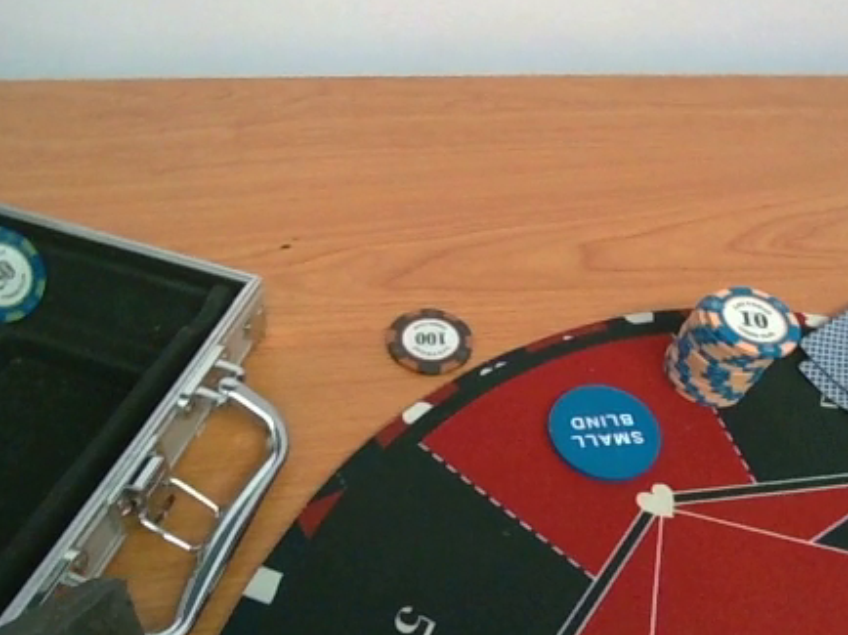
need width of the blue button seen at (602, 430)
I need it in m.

0.048 m, roughly.

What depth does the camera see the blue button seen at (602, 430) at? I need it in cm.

I'd estimate 32.5 cm.

